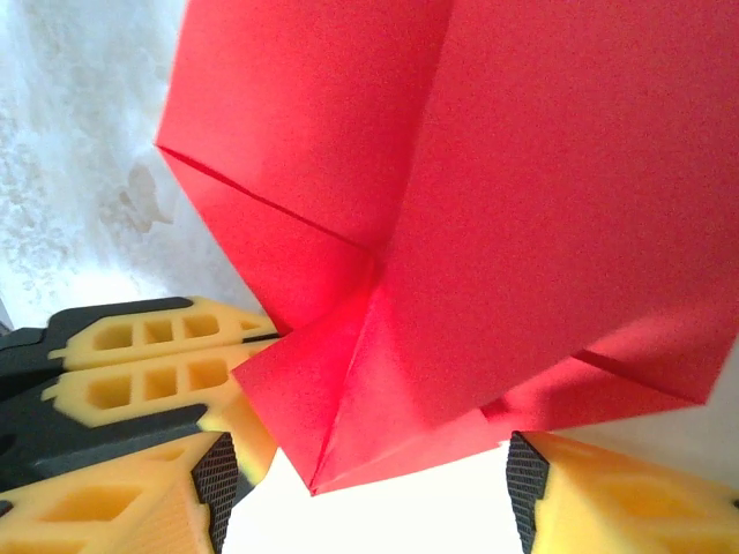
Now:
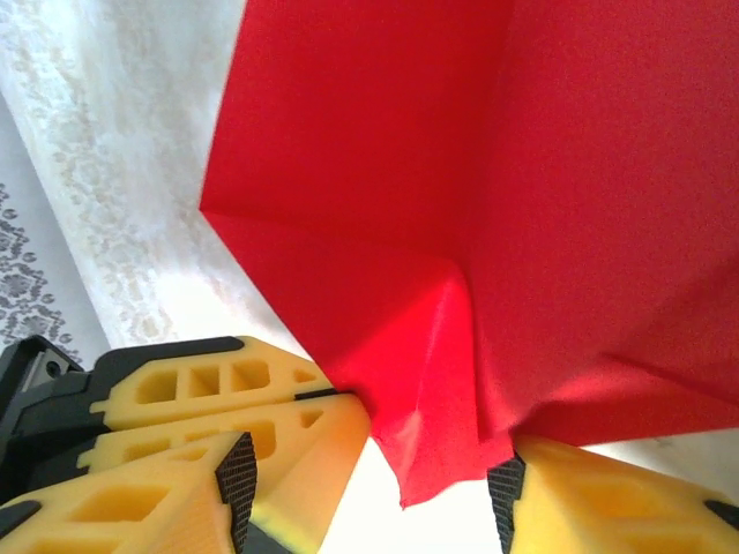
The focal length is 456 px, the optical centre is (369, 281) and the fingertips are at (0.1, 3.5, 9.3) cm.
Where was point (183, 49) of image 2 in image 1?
[98, 48]
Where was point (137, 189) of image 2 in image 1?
[55, 190]
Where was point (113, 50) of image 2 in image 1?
[27, 46]
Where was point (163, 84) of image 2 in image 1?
[79, 82]
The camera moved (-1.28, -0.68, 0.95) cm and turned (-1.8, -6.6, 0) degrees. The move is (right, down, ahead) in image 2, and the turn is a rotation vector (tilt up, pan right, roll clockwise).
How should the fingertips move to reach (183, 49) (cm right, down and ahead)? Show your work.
Same point in image 1: (98, 48)
Lens distortion: small
Corrected for the turn = (98, 48) rotated by (1.8, 6.6, 0) degrees = (161, 44)
Parallax in x = 161 - 183 = -22 px
Pixels from centre = 161 - 369 = -208 px
Depth = (focal length * move right - pixels from centre * move ahead) / parallax = (456 * (-1.28) - (-208) * 0.95) / (-22) = (-583.68 - (-197.6)) / (-22) = -386.08 / (-22) = 17.5 cm
Right of the camera ≈ -7.3 cm
Down from the camera ≈ -9.1 cm
From the fingertips = (right, down, depth) - fingertips = (-7.3, -9.1, 17.5) - (0.1, 3.5, 9.3) = (-7.4, -12.6, 8.2) cm
Would closing now pinch that exact spot? no
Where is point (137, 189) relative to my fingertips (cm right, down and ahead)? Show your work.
Same point in image 1: (55, 190)
Lens distortion: small, but the point shifts too little to triangulate reliably
Depth ≈ 27.3 cm
Right of the camera = (x - centre x) * depth / focal length = (137 - 369) * 27.3 / 456 = -13.9 cm
Down from the camera = (y - centre y) * depth / focal length = (189 - 281) * 27.3 / 456 = -5.5 cm
From the fingertips = (right, down, depth) - fingertips = (-13.9, -5.5, 27.3) - (0.1, 3.5, 9.3) = (-14.0, -9.0, 18.0) cm
Would closing now pinch that exact spot? no
